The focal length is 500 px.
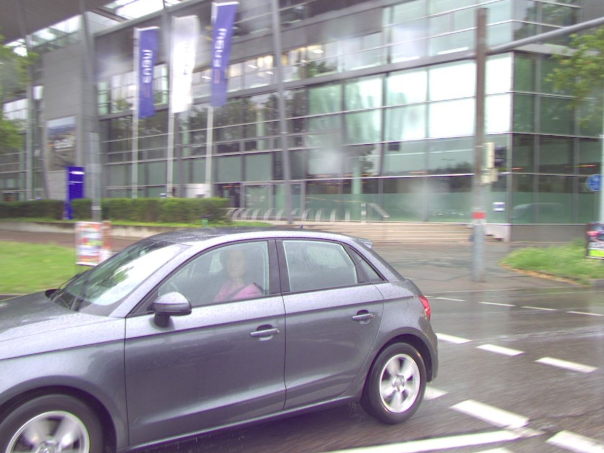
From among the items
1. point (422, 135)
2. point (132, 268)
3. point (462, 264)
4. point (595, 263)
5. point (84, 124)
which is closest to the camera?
point (132, 268)

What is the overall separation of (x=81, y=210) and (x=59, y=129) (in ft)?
76.4

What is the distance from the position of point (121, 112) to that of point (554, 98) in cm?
3328

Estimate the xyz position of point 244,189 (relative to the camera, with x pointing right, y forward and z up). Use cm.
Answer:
(-408, 3513, 252)

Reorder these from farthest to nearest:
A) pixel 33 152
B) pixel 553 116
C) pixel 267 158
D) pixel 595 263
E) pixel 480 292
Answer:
pixel 33 152 → pixel 553 116 → pixel 267 158 → pixel 595 263 → pixel 480 292

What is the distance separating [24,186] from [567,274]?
2268 inches

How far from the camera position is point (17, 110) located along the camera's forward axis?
54.7m

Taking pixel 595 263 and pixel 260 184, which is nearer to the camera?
pixel 595 263

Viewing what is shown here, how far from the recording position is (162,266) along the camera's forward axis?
3566 mm

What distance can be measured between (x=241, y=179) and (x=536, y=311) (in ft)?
91.6

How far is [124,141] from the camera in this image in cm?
4177

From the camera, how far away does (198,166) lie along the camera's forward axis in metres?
37.7

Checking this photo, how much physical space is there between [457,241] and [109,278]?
74.2 feet

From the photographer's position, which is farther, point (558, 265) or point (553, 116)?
point (553, 116)

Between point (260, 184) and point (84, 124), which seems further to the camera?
point (84, 124)

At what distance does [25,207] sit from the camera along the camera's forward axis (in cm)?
2788

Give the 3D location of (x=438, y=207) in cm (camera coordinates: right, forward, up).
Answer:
(728, 2812, 97)

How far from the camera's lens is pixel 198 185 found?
3615 cm

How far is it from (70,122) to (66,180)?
19.8 metres

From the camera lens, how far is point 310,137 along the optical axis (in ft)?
105

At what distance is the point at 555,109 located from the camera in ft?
138

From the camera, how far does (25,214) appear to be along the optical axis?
2796 cm

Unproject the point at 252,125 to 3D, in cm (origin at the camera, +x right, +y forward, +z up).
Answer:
(-416, 4160, 809)
